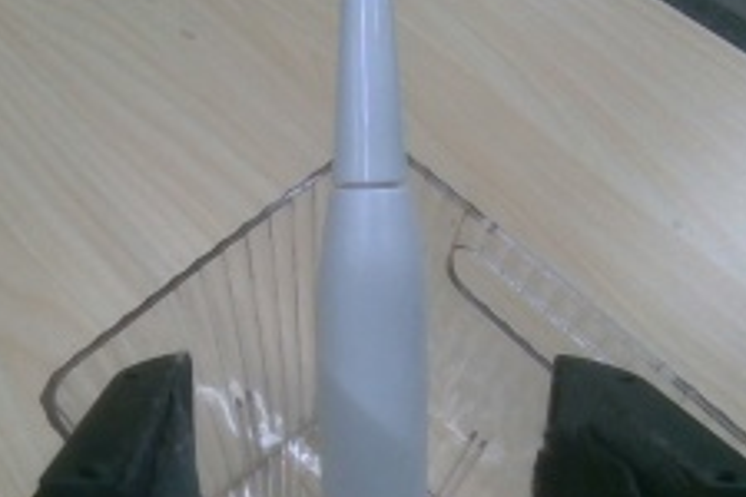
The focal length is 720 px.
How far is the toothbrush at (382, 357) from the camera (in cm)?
14.8
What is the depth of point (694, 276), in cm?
28.2
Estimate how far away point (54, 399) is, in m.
0.14
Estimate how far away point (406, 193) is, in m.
0.15
